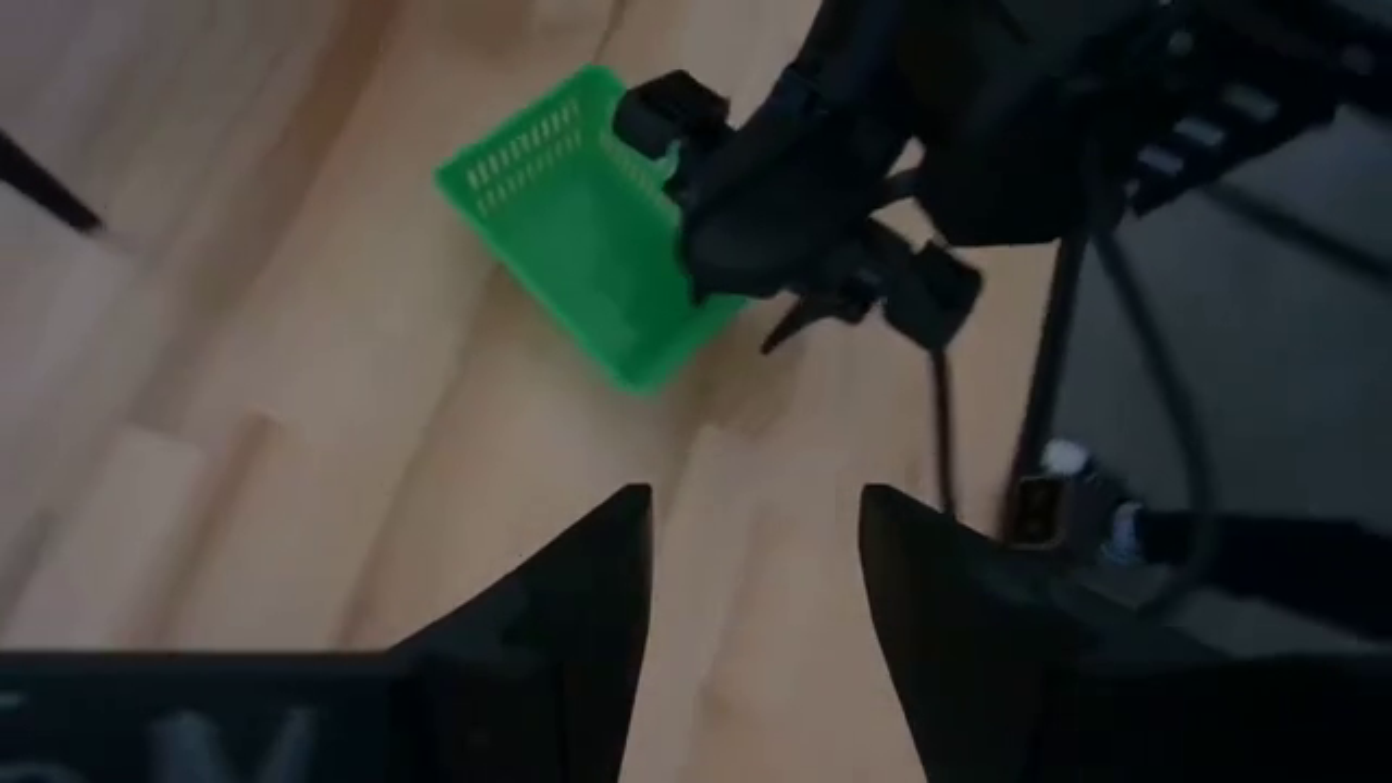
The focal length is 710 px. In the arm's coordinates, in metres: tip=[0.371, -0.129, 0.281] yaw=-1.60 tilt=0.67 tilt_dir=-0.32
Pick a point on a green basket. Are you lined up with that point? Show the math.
Green basket: pixel (553, 188)
Spot straight below the gripper: (603, 580)
Gap right in the picture ≈ -0.041 m
Gap up in the picture ≈ 0.224 m
Picture right, in the arm's axes = (cos(yaw), sin(yaw)) = (cos(-1.60), sin(-1.60)) = (-0.029, -1.000)
Picture up, in the arm's axes = (-sin(yaw), cos(yaw)) = (1.000, -0.029)
Move = gap right × picture right + gap up × picture up = -0.041 × (-0.029, -1.000) + 0.224 × (1.000, -0.029) = (0.225, 0.035) m
Goal = tip + move = (0.371, -0.129) + (0.225, 0.035) = (0.596, -0.094) m
Length of the move = √(0.225² + 0.035²) = 0.228 m
Lined up (within 0.02 m)? 0.228 ≥ 0.02, so no
